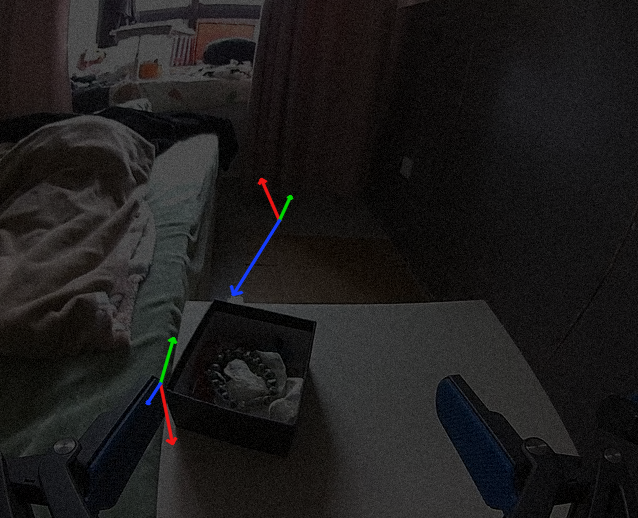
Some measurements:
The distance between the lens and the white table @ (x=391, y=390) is thirty centimetres.
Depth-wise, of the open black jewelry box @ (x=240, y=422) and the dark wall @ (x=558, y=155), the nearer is the open black jewelry box.
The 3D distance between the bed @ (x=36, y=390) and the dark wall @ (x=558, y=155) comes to one hundred three centimetres.
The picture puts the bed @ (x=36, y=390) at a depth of twenty-one centimetres.
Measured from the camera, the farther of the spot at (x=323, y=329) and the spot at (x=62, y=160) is the spot at (x=62, y=160).
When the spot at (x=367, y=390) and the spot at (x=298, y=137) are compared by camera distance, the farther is the spot at (x=298, y=137).
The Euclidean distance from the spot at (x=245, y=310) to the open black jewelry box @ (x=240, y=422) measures eleven centimetres.
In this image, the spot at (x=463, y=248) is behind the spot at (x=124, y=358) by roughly seventy-one centimetres.
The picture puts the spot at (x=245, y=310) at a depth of thirty centimetres.
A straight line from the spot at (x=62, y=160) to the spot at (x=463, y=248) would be one hundred ten centimetres long.
